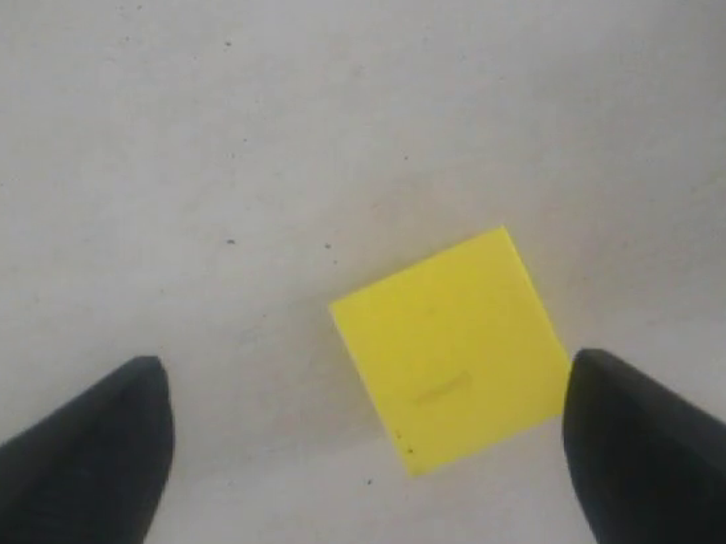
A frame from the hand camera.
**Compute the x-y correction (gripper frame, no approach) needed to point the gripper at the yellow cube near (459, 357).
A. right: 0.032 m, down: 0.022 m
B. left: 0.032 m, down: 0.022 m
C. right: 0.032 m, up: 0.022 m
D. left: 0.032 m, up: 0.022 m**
A

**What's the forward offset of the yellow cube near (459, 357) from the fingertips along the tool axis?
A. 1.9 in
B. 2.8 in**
B

